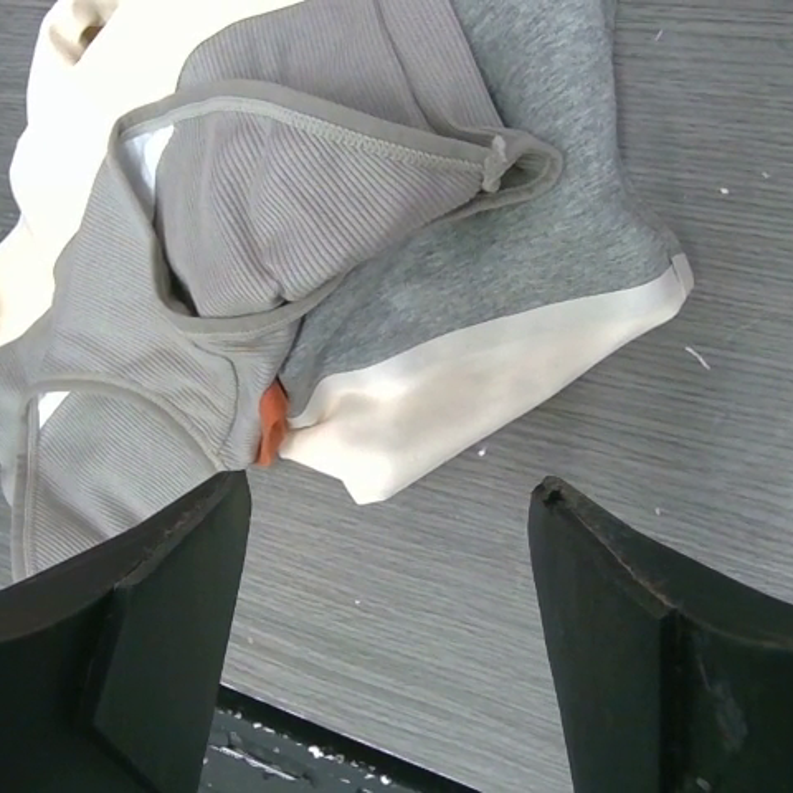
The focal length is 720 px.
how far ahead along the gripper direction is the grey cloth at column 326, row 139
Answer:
about 96 mm
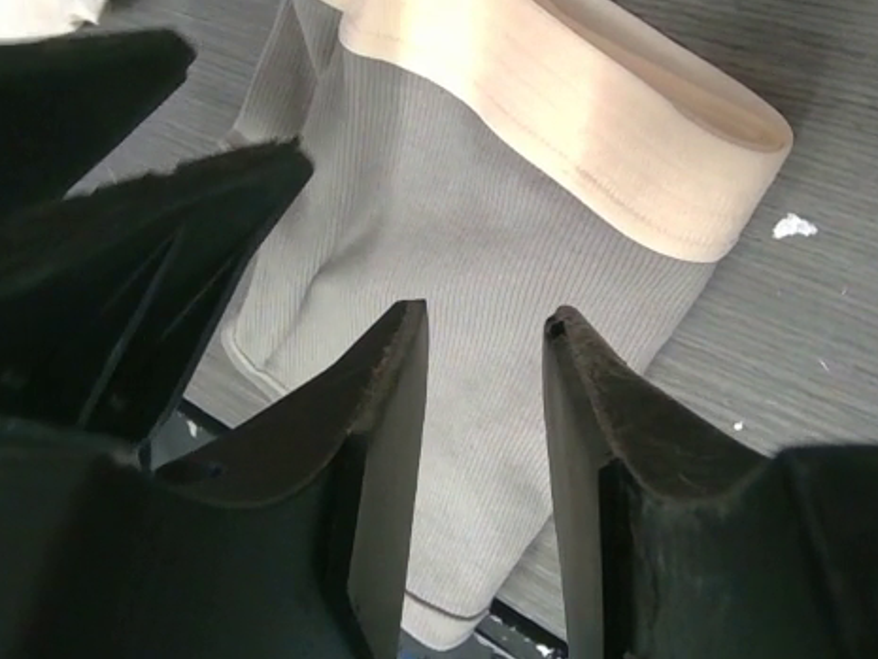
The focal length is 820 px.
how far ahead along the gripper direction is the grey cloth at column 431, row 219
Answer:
about 82 mm
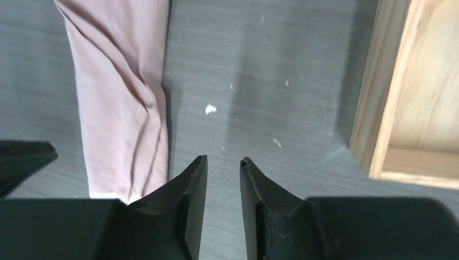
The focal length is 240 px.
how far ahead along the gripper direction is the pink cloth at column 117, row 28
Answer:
about 118 mm
